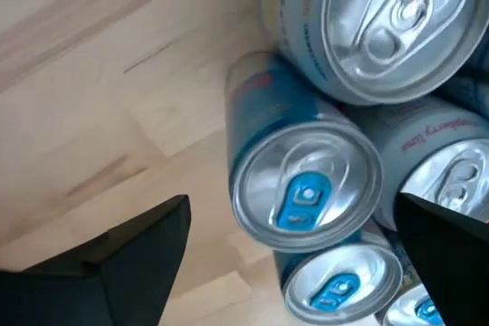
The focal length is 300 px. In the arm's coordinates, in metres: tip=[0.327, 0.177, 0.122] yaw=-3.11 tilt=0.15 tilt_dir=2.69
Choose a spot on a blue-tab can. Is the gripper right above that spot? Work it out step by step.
Blue-tab can: pixel (339, 280)
Going straight down, the gripper lands at: (293, 214)
Offset right in the image ≈ 0.022 m
Offset up in the image ≈ -0.036 m
Image right, in the arm's axes = (cos(yaw), sin(yaw)) = (cos(-3.11), sin(-3.11)) = (-1.000, -0.032)
Image up, in the arm's axes = (-sin(yaw), cos(yaw)) = (0.032, -1.000)
Move = offset right × image right + offset up × image up = 0.022 × (-1.000, -0.032) + (-0.036) × (0.032, -1.000) = (-0.023, 0.035) m
New position = tip + move = (0.327, 0.177) + (-0.023, 0.035) = (0.304, 0.212) m
Distance to move = √((-0.023)² + 0.035²) = 0.042 m
Lined up (within 0.02 m)? 0.042 ≥ 0.02, so no
